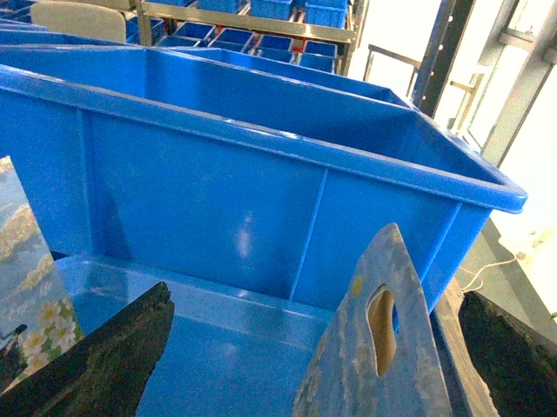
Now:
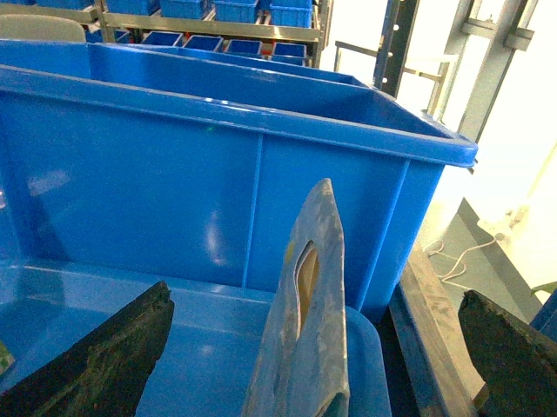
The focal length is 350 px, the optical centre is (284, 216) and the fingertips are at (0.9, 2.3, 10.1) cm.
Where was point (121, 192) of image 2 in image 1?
[184, 204]
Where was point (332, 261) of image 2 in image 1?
[415, 314]
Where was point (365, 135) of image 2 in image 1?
[423, 177]
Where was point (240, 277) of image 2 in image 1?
[288, 290]
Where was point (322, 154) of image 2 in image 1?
[379, 188]
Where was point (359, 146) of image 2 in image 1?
[416, 187]
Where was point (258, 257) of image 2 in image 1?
[309, 273]
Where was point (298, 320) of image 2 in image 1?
[374, 354]
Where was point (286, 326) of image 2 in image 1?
[360, 357]
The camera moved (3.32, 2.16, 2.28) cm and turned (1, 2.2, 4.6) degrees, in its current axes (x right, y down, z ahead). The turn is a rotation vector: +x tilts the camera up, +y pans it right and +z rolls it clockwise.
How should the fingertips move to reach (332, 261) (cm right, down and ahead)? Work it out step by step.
Match in image 1: (415, 314)
Lens distortion: small
Corrected for the turn = (415, 314) rotated by (-1, -2.2, -4.6) degrees = (408, 309)
Parallax in x = 408 - 332 = 76 px
Pixels from centre = 408 - 284 = 124 px
Depth = (focal length × move right - pixels from centre × move ahead) / parallax = (350 × 3.32 - 124 × 2.28) / 76 = (1162 - 282.72) / 76 = 879.28 / 76 = 11.6 cm
Right of the camera = (x - centre x) × depth / focal length = (332 - 284) × 11.6 / 350 = 1.6 cm
Down from the camera = (y - centre y) × depth / focal length = (261 - 216) × 11.6 / 350 = 1.5 cm
Offset = (right, down, depth) - fingertips = (1.6, 1.5, 11.6) - (0.9, 2.3, 10.1) = (0.7, -0.8, 1.5) cm
Between the fingers? no
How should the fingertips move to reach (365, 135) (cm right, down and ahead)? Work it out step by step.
Match in image 1: (423, 177)
Lens distortion: small
Corrected for the turn = (423, 177) rotated by (-1, -2.2, -4.6) degrees = (404, 173)
Parallax in x = 404 - 365 = 39 px
Pixels from centre = 404 - 284 = 120 px
Depth = (focal length × move right - pixels from centre × move ahead) / parallax = (350 × 3.32 - 120 × 2.28) / 39 = (1162 - 273.6) / 39 = 888.4 / 39 = 22.8 cm
Right of the camera = (x - centre x) × depth / focal length = (365 - 284) × 22.8 / 350 = 5.3 cm
Down from the camera = (y - centre y) × depth / focal length = (135 - 216) × 22.8 / 350 = -5.3 cm
Offset = (right, down, depth) - fingertips = (5.3, -5.3, 22.8) - (0.9, 2.3, 10.1) = (4.4, -7.6, 12.7) cm
Between the fingers? no
